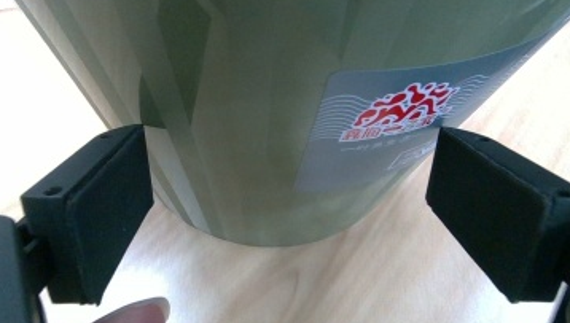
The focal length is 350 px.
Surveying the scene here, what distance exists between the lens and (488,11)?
7.1 cm

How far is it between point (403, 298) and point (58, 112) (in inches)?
8.82

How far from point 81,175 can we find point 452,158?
3.46 inches

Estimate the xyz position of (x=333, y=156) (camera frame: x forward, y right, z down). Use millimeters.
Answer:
(106, 15, -1)

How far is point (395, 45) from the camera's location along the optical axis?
2.86 inches

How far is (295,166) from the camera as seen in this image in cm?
10.9

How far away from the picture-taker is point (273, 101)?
0.083 meters

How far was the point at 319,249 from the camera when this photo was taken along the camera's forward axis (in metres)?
0.177

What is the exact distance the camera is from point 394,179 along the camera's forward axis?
0.145 meters

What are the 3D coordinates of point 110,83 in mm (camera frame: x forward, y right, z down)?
(94, -49, -22)

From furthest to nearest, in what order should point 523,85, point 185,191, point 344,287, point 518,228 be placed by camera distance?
1. point 523,85
2. point 344,287
3. point 185,191
4. point 518,228

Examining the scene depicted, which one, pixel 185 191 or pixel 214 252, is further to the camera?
pixel 214 252

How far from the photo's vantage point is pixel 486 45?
0.263ft

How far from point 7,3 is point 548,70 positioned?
41.9 cm

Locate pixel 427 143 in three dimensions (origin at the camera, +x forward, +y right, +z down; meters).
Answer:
(0.113, 0.046, -0.006)

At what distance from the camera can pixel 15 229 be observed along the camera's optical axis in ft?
0.205

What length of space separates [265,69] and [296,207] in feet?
0.236

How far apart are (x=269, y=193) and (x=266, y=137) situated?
33 mm

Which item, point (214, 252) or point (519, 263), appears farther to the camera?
point (214, 252)

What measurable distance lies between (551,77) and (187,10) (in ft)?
0.954

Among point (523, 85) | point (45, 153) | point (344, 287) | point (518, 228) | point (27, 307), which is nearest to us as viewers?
point (27, 307)

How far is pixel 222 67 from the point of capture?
0.250 feet

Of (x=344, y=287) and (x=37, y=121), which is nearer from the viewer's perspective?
(x=344, y=287)
